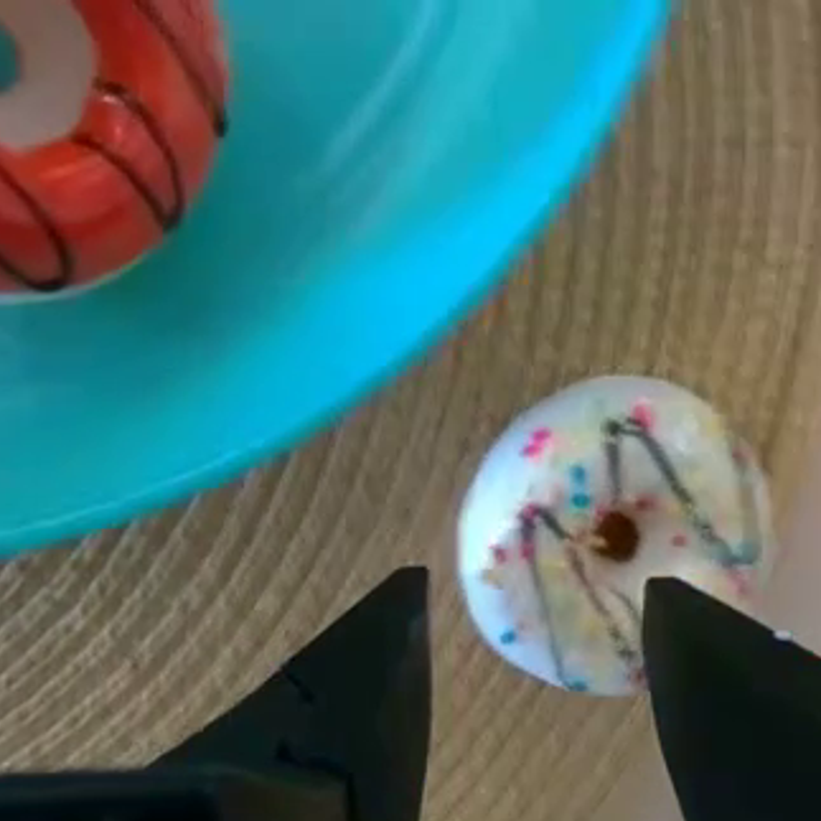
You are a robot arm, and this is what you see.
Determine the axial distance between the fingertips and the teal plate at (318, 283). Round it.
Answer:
4 cm
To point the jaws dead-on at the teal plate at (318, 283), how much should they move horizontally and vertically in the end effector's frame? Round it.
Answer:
4 cm left; 4 cm up
